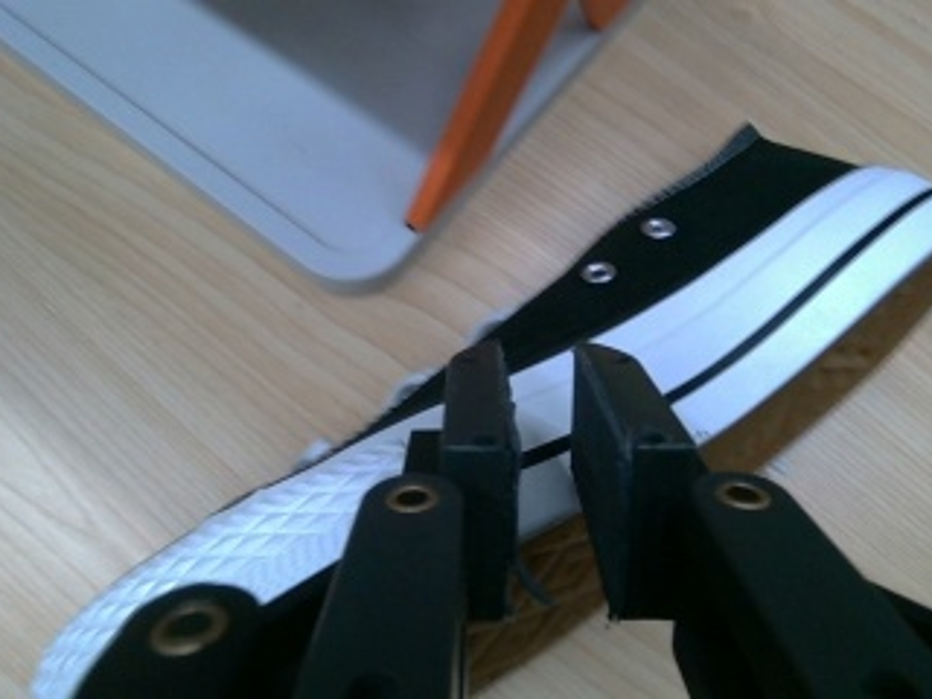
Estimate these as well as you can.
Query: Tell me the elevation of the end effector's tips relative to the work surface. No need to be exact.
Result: 88 millimeters.
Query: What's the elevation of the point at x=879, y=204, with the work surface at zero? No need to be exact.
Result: 60 millimeters.
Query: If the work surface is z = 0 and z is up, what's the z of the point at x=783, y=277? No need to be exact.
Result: 56 millimeters.
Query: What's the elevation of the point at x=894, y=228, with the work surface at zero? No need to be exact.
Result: 61 millimeters.
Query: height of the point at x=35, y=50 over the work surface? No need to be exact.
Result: 0 millimeters.
